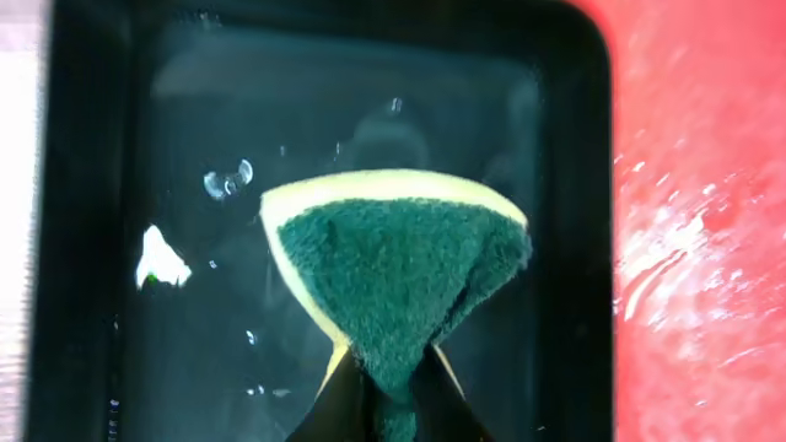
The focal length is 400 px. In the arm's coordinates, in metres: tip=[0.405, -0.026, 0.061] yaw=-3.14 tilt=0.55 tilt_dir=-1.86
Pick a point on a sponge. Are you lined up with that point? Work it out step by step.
Sponge: at (399, 281)
Going straight down, the gripper lands at: (389, 362)
Error right in the picture: about -0.001 m
Error up in the picture: about 0.021 m
Picture right, in the arm's axes = (cos(yaw), sin(yaw)) = (cos(-3.14), sin(-3.14)) = (-1.000, -0.002)
Picture up, in the arm's axes = (-sin(yaw), cos(yaw)) = (0.002, -1.000)
Move = error right * picture right + error up * picture up = -0.001 * (-1.000, -0.002) + 0.021 * (0.002, -1.000) = (0.001, -0.021) m
Goal = tip + move = (0.405, -0.026) + (0.001, -0.021) = (0.406, -0.047) m
Distance to move = sqrt(0.001^2 + (-0.021)^2) = 0.021 m
Lined up (within 0.02 m)? 0.021 >= 0.02, so no
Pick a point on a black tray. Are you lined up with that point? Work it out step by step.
Black tray: at (74, 246)
Going straight down, the gripper lands at: (389, 362)
Error right in the picture: about -0.092 m
Error up in the picture: about 0.027 m
Picture right, in the arm's axes = (cos(yaw), sin(yaw)) = (cos(-3.14), sin(-3.14)) = (-1.000, -0.002)
Picture up, in the arm's axes = (-sin(yaw), cos(yaw)) = (0.002, -1.000)
Move = error right * picture right + error up * picture up = -0.092 * (-1.000, -0.002) + 0.027 * (0.002, -1.000) = (0.092, -0.027) m
Goal = tip + move = (0.405, -0.026) + (0.092, -0.027) = (0.497, -0.053) m
Distance to move = sqrt(0.092^2 + (-0.027)^2) = 0.096 m
Lined up (within 0.02 m)? 0.096 >= 0.02, so no
